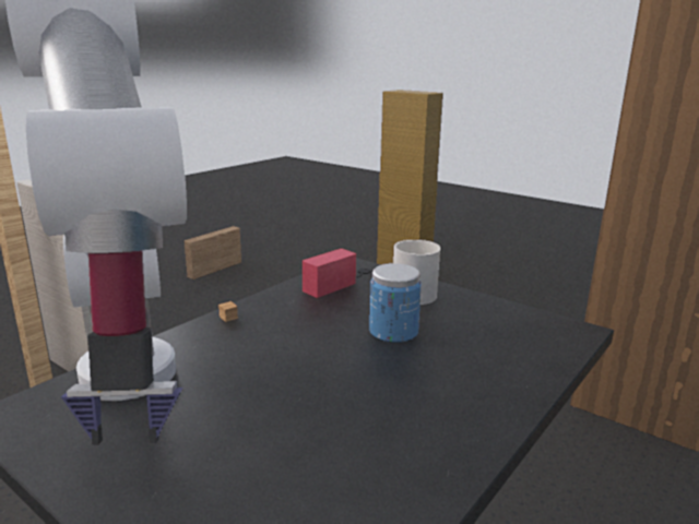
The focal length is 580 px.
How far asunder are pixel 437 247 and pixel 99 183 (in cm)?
80.1

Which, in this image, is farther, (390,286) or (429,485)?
(390,286)

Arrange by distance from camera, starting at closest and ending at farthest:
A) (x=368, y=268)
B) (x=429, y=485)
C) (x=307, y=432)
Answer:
(x=429, y=485), (x=307, y=432), (x=368, y=268)

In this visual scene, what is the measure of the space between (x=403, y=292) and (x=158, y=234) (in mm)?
524

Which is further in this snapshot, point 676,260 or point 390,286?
point 676,260

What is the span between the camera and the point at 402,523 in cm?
62.7

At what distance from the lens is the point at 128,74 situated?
1.833 feet

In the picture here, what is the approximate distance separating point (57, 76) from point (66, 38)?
0.05 m

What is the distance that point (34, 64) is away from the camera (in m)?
0.58

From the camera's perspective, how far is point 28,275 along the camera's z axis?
2.15 metres

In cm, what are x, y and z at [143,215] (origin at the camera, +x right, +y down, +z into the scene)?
(-17.7, -4.0, 50.0)

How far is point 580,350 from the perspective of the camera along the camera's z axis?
3.247ft

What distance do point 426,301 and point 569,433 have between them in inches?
50.88

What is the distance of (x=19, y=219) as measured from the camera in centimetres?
207.4

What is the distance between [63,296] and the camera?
2.30 m

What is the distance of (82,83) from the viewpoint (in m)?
0.51

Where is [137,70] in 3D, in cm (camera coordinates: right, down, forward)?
(-23.0, -20.7, 62.8)
